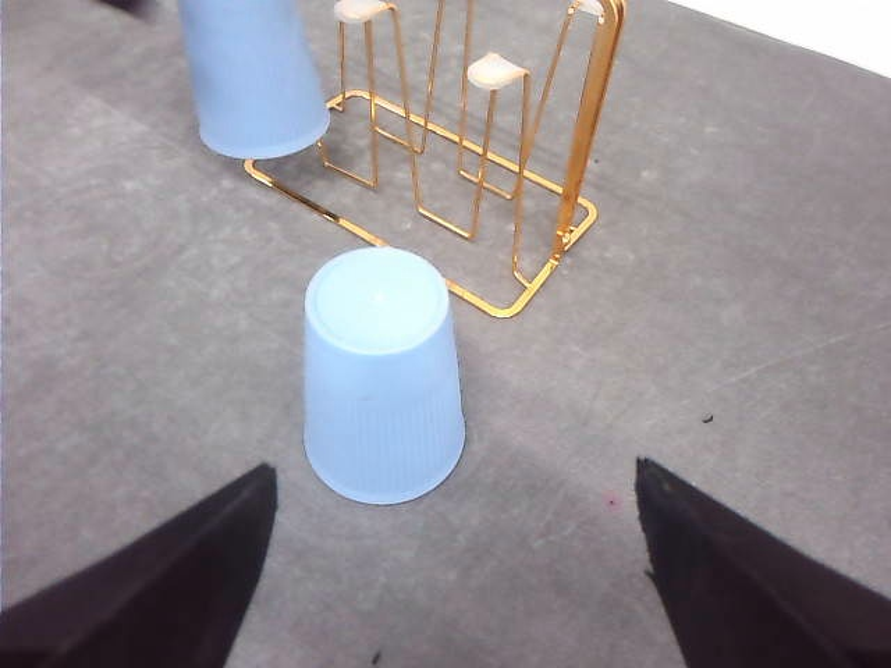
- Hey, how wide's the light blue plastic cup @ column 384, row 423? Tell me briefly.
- Around 6.7 centimetres, I'd say.
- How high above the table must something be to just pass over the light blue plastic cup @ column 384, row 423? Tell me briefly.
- It reaches 10.7 centimetres.
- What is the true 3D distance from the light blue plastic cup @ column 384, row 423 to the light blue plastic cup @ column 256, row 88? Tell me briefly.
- Best guess: 22.2 centimetres.
